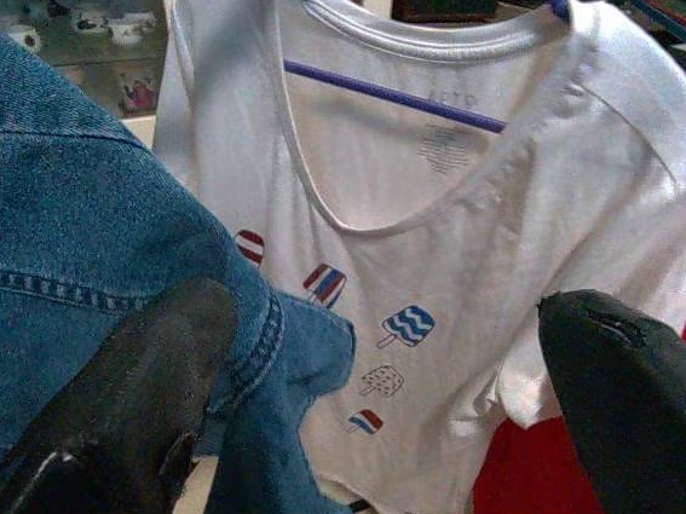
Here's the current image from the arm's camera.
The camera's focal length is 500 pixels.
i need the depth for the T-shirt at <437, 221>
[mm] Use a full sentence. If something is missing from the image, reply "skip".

In camera coordinates, the T-shirt at <437, 221> has a depth of 341mm.

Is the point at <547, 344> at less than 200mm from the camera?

yes

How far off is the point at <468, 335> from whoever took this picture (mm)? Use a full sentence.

The scene depth at the point at <468, 335> is 373mm.

